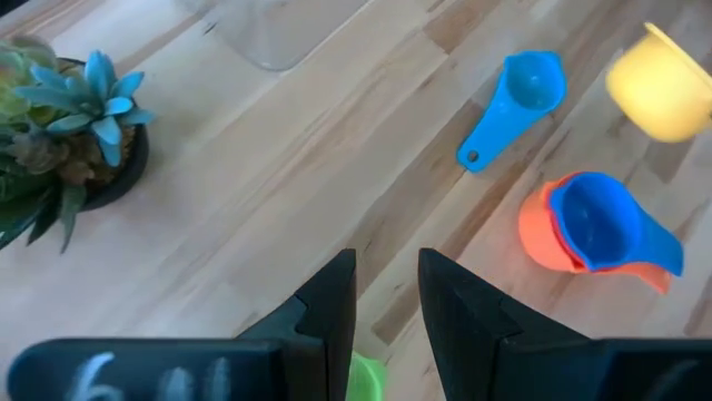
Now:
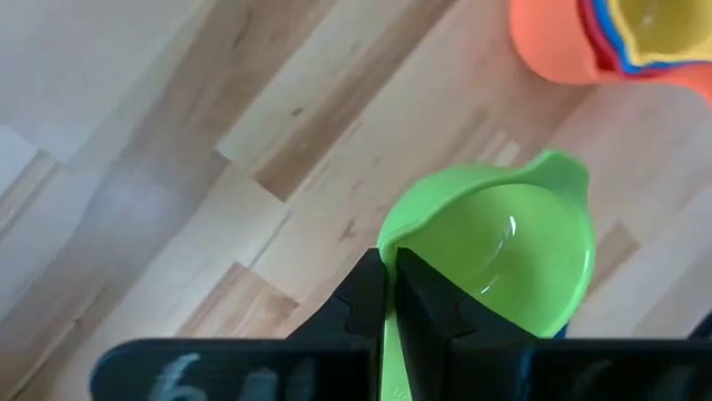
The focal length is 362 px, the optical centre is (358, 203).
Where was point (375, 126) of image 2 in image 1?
hidden
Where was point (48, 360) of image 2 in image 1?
out of view
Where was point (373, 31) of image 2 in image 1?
[440, 241]
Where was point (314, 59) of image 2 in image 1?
[408, 257]
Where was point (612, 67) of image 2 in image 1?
[582, 265]
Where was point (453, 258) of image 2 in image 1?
hidden
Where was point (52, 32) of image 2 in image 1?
[277, 245]
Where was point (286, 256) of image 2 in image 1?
[389, 384]
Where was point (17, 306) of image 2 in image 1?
out of view
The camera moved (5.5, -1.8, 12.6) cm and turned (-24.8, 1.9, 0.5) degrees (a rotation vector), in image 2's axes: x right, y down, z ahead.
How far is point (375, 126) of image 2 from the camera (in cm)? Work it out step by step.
Same point in image 1: hidden, so can't triangulate
Depth: about 19.3 cm
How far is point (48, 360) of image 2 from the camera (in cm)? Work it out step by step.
Same point in image 1: out of view, so can't triangulate
Depth: about 18.1 cm
